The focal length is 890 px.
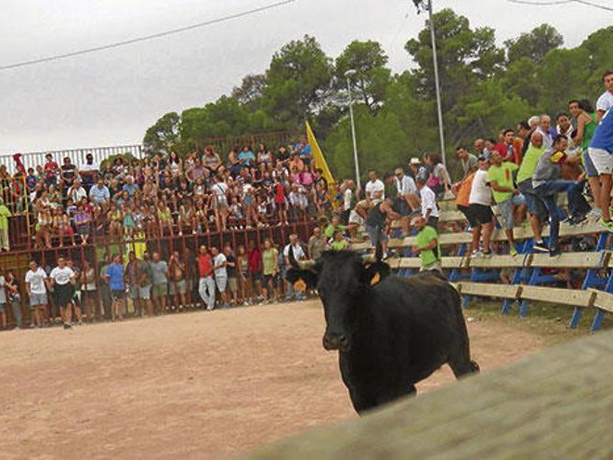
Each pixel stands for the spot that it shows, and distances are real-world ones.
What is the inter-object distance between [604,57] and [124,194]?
47634 mm

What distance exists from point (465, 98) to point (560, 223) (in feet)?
160

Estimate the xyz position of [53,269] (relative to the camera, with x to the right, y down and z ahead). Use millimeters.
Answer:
(-7870, 1214, 27883)

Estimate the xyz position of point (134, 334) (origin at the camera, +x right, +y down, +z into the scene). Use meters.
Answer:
(-4.02, 2.43, 20.87)

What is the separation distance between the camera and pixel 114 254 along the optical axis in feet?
98.5

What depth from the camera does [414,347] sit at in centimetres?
710

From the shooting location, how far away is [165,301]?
29.3m

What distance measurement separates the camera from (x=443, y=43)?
65998 mm

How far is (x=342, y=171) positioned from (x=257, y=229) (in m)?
35.1

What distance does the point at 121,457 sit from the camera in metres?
7.77

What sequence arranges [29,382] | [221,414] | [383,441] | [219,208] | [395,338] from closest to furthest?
[383,441] < [395,338] < [221,414] < [29,382] < [219,208]

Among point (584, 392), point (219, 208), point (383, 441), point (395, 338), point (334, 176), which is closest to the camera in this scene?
point (383, 441)

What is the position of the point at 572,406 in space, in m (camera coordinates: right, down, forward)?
(0.29, 0.19, 0.95)

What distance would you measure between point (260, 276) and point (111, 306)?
4824 millimetres

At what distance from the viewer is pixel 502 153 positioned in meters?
15.8

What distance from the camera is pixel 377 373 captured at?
6.64 meters

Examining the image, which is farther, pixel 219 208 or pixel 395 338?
pixel 219 208

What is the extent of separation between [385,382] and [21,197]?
27.9 m

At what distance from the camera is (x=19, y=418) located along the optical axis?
34.3ft

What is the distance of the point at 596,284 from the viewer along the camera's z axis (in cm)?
1257

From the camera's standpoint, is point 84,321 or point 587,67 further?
point 587,67

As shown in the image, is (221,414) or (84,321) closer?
(221,414)

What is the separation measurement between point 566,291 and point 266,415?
608 centimetres
